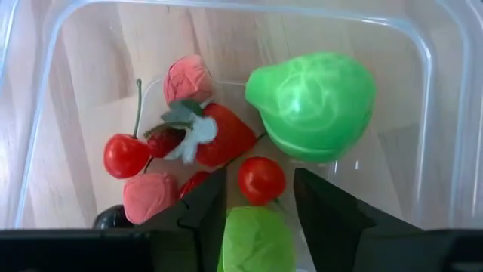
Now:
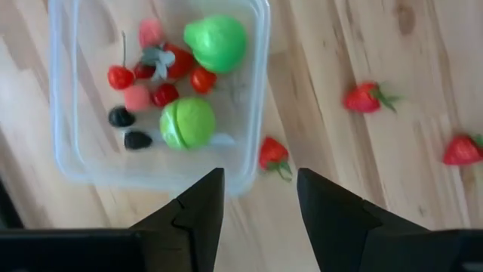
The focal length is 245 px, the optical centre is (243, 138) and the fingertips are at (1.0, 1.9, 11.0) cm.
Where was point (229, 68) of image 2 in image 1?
[330, 157]
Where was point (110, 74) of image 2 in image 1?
[109, 151]
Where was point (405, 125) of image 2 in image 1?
out of view
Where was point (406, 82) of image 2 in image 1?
out of view
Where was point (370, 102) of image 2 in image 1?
out of view
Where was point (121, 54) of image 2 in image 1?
[133, 118]
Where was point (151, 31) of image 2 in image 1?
[187, 79]
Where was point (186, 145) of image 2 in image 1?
out of view
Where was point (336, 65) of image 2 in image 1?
out of view
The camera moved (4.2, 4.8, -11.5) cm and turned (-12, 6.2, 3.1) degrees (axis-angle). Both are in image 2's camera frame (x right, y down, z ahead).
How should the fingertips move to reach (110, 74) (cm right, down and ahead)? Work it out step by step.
In image 1: (109, 151)
Lens distortion: small
Corrected for the turn = (109, 151) rotated by (12, -6.2, -3.1) degrees = (70, 107)
Disparity in x = 70 - 110 = -40 px
Pixels from centre = 70 - 243 = -173 px
Depth = (focal length * move right - pixels from centre * move ahead) / disparity = (245 * 4.2 - (-173) * (-11.5)) / (-40) = (1029 - 1989.5) / (-40) = -960.5 / (-40) = 24.0 cm
Right of the camera = (x - centre x) * depth / focal length = (110 - 243) * 24.0 / 245 = -13.0 cm
Down from the camera = (y - centre y) * depth / focal length = (74 - 138) * 24.0 / 245 = -6.3 cm
From the fingertips = (right, down, depth) - fingertips = (-13.0, -6.3, 24.0) - (1.0, 1.9, 11.0) = (-14.0, -8.2, 13.0) cm
Between the fingers? no
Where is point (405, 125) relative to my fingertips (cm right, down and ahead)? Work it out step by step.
In image 1: out of view, so can't triangulate
Estimated depth: about 26.5 cm
Right of the camera: about 17.7 cm
Down from the camera: about -1.5 cm
From the fingertips = (right, down, depth) - fingertips = (17.7, -1.5, 26.5) - (1.0, 1.9, 11.0) = (16.7, -3.4, 15.5) cm
Between the fingers? no
